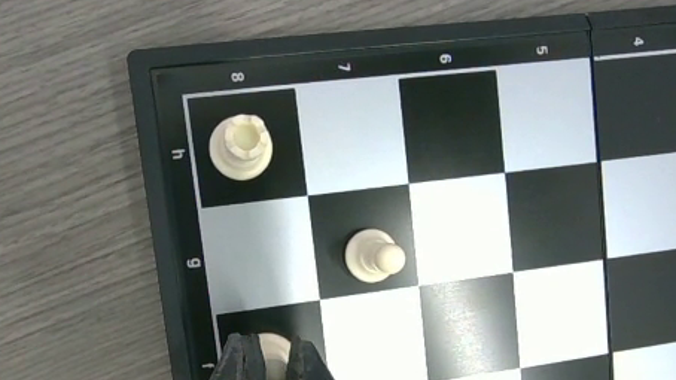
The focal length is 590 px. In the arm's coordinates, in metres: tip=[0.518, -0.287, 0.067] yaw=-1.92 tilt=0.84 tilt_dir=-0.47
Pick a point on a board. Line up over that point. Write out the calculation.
Board: pixel (466, 218)
Where the gripper would land: (264, 334)
Gap right in the picture: about 0.063 m
Gap up in the picture: about 0.035 m
Picture right, in the arm's axes = (cos(yaw), sin(yaw)) = (cos(-1.92), sin(-1.92)) = (-0.342, -0.940)
Picture up, in the arm's axes = (-sin(yaw), cos(yaw)) = (0.940, -0.342)
Move = gap right * picture right + gap up * picture up = 0.063 * (-0.342, -0.940) + 0.035 * (0.940, -0.342) = (0.011, -0.071) m
Target = tip + move = (0.518, -0.287) + (0.011, -0.071) = (0.529, -0.358) m
Distance to move = sqrt(0.011^2 + (-0.071)^2) = 0.072 m
Already lined up (within 0.02 m)? 0.072 >= 0.02, so no
